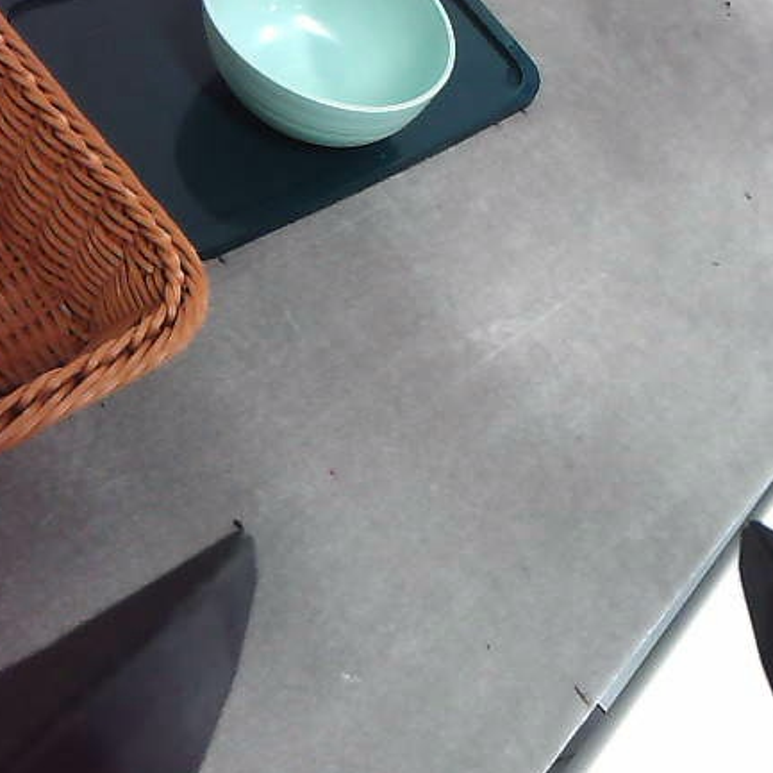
Query: For alignment with the basket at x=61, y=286, what lateral step should the arm take (inches)? Digits only. Use signs: + is left.
Result: +6.8
Query: how far is the basket in front of gripper along the direction its pointing
I need it in inches. Digits only.
Result: 8.1
